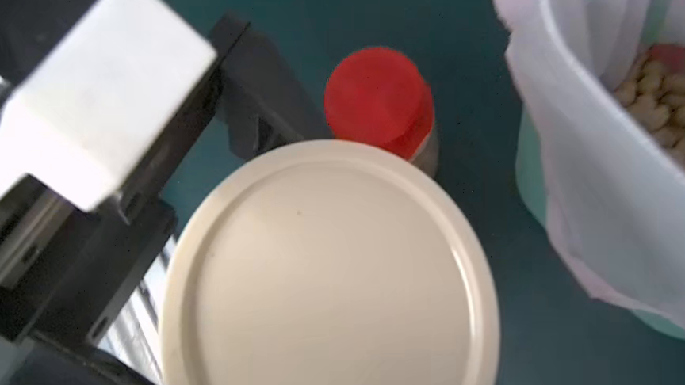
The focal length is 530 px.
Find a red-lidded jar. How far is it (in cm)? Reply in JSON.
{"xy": [378, 103], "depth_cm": 34.3}
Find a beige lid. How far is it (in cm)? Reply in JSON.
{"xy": [328, 329], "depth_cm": 11.8}
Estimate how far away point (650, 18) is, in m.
0.332
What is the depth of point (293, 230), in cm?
12.2
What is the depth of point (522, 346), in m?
0.398
